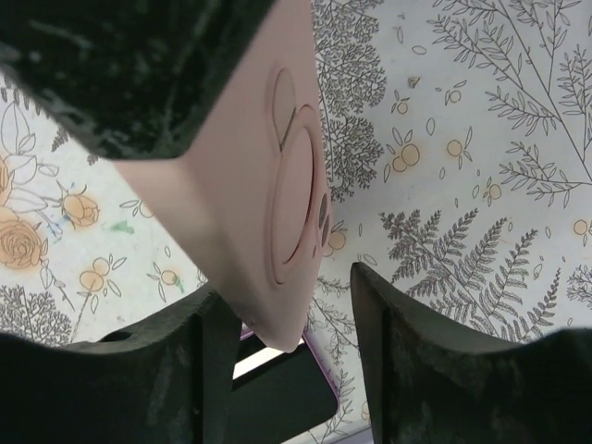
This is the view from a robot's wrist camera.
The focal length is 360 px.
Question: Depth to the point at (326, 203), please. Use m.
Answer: 0.17 m.

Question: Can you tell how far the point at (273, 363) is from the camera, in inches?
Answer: 8 in.

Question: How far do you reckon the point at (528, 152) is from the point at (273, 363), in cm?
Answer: 18 cm.

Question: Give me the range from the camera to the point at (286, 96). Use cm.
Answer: 8 cm.

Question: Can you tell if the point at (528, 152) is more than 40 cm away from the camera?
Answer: No.

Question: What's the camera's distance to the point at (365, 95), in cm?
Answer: 19 cm.

